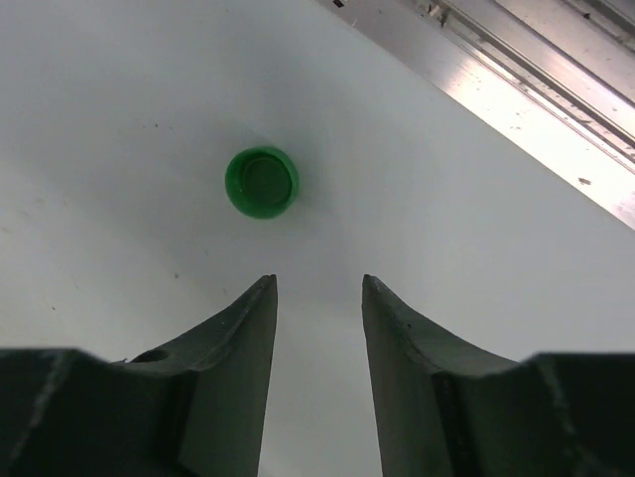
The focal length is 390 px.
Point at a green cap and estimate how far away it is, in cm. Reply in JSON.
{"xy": [261, 176], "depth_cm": 17.9}
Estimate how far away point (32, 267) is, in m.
0.23
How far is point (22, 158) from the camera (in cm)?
20.4
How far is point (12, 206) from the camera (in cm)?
21.5
